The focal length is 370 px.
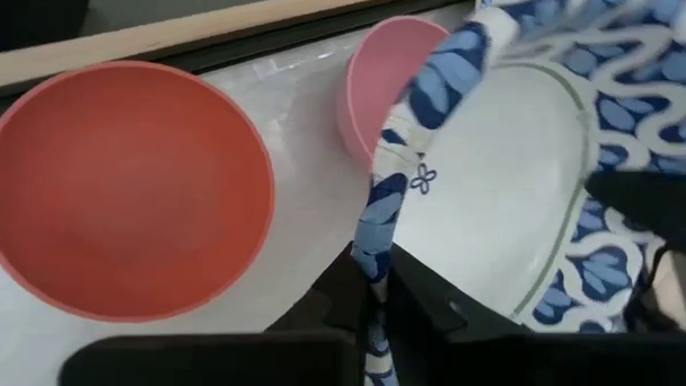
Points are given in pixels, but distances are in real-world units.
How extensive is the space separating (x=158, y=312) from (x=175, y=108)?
0.446 ft

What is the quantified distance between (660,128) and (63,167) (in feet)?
1.09

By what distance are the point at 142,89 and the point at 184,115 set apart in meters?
0.03

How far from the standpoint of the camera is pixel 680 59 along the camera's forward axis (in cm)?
13.0

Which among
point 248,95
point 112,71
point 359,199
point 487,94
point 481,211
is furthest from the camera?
point 359,199

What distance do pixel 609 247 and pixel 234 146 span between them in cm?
23.7

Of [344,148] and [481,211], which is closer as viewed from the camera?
[481,211]

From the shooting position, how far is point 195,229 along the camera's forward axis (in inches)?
10.95

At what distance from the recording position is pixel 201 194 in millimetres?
283

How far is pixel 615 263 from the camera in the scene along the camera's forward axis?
0.18 meters

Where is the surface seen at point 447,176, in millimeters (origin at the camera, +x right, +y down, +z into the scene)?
(41, -6, 143)

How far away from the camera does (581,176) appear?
0.18 meters

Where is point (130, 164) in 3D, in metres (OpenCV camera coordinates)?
(-0.156, -0.021, 0.265)

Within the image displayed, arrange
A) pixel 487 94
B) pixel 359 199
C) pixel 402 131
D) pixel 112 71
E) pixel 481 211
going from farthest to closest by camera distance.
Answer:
pixel 359 199 > pixel 112 71 > pixel 481 211 > pixel 487 94 > pixel 402 131

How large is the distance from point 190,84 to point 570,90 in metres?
0.21

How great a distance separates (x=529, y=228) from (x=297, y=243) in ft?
0.65

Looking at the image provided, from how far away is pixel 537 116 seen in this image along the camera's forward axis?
152 millimetres

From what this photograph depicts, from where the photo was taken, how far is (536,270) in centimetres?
18.2

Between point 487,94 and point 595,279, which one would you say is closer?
point 487,94

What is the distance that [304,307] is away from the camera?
0.07 meters

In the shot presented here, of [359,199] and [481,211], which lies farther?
[359,199]

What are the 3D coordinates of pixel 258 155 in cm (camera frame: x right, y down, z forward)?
(-5.8, -2.6, 25.3)

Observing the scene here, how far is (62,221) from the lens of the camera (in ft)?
0.79
